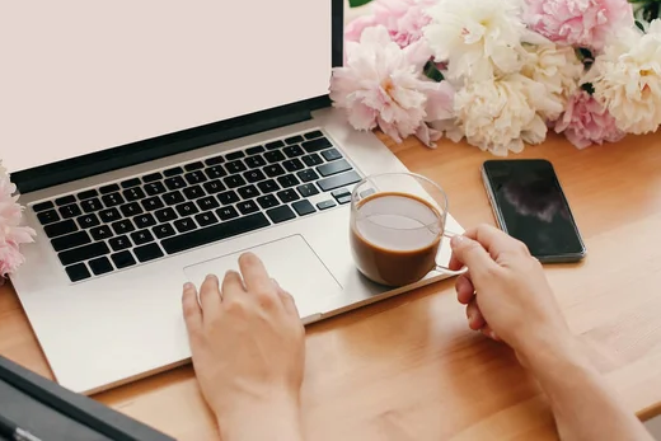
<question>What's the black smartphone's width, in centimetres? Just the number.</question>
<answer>5.9</answer>
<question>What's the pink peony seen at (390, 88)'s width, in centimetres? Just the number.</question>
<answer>10.3</answer>
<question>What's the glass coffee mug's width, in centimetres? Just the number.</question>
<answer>8.0</answer>
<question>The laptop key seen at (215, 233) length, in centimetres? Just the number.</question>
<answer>8.7</answer>
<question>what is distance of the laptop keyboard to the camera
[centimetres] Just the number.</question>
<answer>115.3</answer>
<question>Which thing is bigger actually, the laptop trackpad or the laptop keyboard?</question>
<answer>laptop keyboard</answer>
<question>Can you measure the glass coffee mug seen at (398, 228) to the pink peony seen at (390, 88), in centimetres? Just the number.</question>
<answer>17.1</answer>
